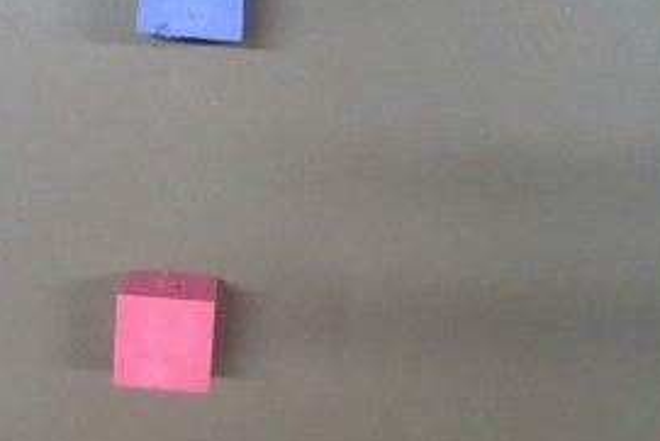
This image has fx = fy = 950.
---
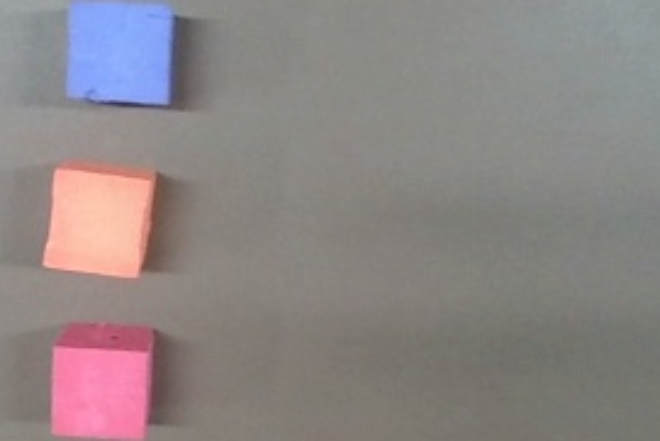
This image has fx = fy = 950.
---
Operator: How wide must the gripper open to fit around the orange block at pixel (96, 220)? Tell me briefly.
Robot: Measured across, the orange block at pixel (96, 220) comes to 2.5 inches.
